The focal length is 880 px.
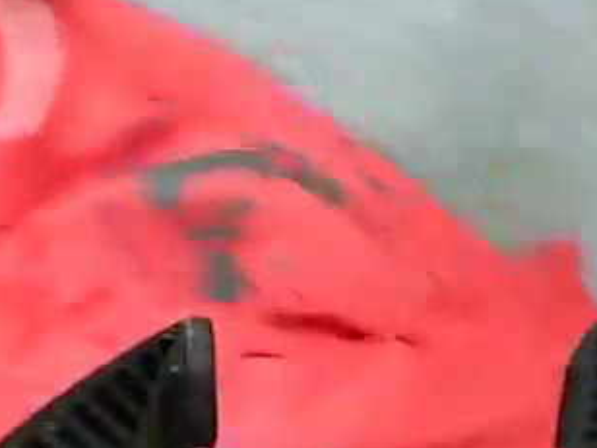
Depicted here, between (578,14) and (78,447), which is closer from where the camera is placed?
(78,447)

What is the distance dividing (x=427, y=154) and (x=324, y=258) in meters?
0.07

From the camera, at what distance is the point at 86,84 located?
31.4cm

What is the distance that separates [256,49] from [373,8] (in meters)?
0.05

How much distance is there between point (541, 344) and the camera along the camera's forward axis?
0.33 meters

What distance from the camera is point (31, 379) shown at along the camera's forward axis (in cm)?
28.7

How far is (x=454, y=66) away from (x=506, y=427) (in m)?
0.14

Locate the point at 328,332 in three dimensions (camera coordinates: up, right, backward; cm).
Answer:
(-3.9, 1.1, -31.6)

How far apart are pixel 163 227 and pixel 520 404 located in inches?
5.54

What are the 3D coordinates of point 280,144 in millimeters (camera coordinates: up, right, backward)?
(29, -7, -325)

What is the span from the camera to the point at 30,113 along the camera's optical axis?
30.8 cm

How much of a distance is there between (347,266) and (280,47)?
9.5cm

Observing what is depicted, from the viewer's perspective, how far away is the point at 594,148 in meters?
0.36

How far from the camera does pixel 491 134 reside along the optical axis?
0.35 m

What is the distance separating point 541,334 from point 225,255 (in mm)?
120

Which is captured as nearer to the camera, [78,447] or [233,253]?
[78,447]

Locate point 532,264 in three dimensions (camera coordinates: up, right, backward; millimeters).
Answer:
(-15, 89, -343)

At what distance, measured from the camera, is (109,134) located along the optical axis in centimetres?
31.0

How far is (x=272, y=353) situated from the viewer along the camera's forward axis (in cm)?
30.8

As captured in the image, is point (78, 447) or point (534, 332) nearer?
point (78, 447)

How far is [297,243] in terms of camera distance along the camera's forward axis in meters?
0.32
